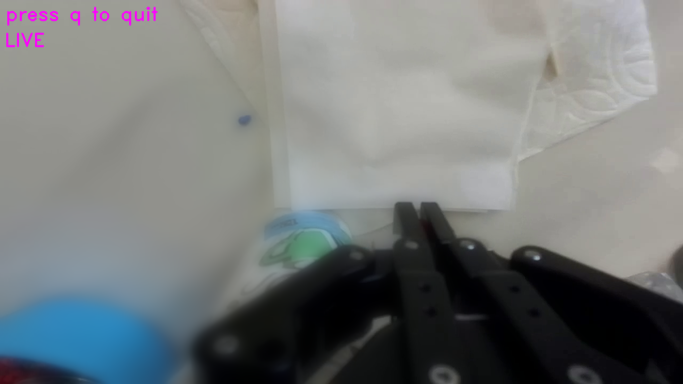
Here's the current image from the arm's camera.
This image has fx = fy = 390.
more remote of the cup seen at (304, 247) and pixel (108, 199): pixel (108, 199)
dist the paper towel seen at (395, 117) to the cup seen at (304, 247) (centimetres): 8.1
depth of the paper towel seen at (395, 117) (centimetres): 20.4
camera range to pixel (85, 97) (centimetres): 19.5
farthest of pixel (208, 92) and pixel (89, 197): pixel (89, 197)
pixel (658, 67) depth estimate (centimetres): 19.3
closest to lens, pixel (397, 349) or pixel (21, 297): pixel (397, 349)
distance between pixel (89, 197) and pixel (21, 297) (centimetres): 10.6
